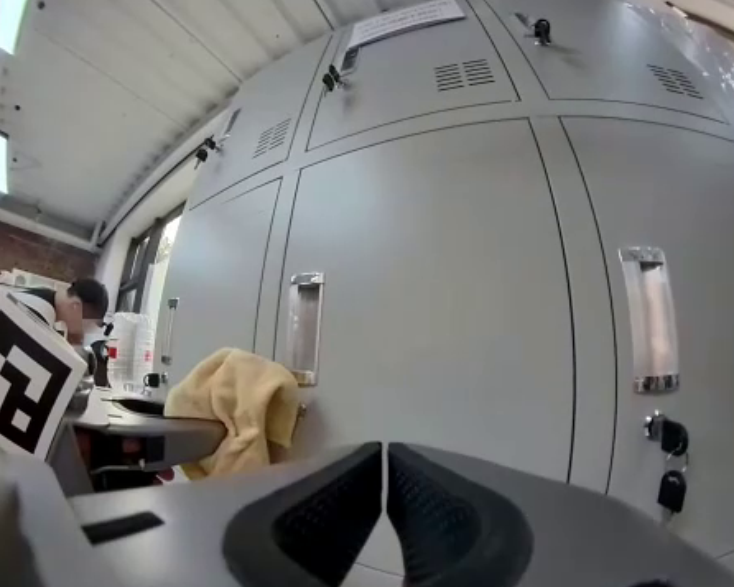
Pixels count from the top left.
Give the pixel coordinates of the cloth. (x=237, y=402)
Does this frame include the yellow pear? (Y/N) N
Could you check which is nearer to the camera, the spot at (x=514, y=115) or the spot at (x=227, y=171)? the spot at (x=514, y=115)
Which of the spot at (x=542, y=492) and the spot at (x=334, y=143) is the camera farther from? the spot at (x=334, y=143)
